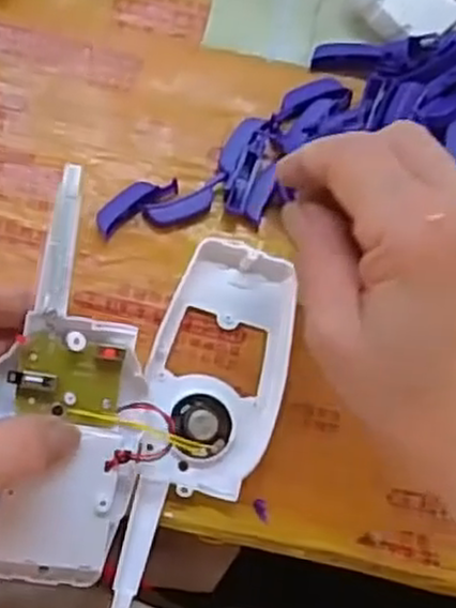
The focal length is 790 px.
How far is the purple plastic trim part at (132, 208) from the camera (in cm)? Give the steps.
Edges: (97, 230), (174, 178)
Actual span ≈ 4.3 cm
Span in the image = √((174 − 97)² + (230 − 178)²) = 93 px
Distance from the camera = focal length × actual span / span in the image = 790 × 4.3 / 93 = 36.5 cm
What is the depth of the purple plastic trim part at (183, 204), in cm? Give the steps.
Edges: (144, 220), (223, 185)
Actual span ≈ 4.0 cm
Span in the image = √((223 − 144)² + (220 − 185)²) = 86 px
Distance from the camera = focal length × actual span / span in the image = 790 × 4.0 / 86 = 36.7 cm
